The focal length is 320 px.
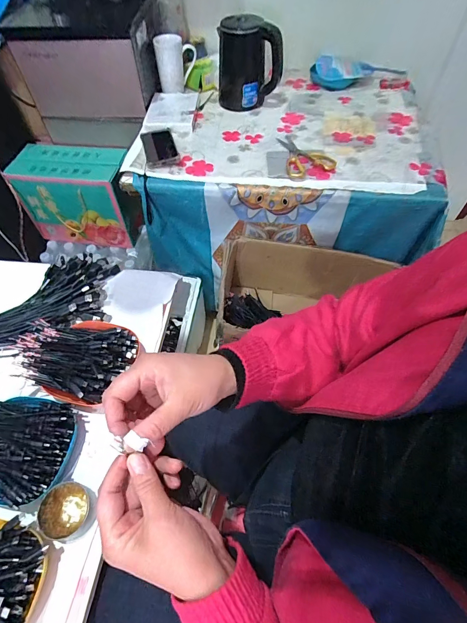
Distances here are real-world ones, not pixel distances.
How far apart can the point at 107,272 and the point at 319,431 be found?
1.566 feet

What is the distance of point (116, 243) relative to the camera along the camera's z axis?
1064mm

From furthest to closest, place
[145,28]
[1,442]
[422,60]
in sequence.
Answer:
1. [422,60]
2. [145,28]
3. [1,442]

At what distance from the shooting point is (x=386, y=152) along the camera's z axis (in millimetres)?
823

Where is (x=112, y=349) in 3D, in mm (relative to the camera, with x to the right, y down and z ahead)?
(-174, 57, 450)

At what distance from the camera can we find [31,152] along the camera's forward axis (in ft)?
3.156

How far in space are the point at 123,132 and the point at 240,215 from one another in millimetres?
464

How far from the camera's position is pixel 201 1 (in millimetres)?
1040

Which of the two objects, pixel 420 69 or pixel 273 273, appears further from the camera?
pixel 420 69

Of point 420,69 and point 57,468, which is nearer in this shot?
point 57,468

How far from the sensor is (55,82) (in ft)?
2.849

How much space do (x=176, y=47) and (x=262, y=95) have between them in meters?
0.264

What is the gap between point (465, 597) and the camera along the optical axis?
0.497ft

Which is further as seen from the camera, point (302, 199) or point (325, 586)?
point (302, 199)

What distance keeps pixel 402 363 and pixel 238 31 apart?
3.021 ft

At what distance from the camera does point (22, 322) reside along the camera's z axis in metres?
0.536

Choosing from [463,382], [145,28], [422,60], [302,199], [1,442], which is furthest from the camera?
[422,60]

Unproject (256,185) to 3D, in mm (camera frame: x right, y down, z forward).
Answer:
(50, -276, 763)

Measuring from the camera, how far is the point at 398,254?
83.3cm

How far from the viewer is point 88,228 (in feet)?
3.355

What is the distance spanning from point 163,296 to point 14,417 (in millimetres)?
297

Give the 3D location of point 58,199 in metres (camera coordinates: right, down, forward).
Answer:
(-0.508, -0.317, 0.948)

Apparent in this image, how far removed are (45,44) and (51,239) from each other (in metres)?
0.501
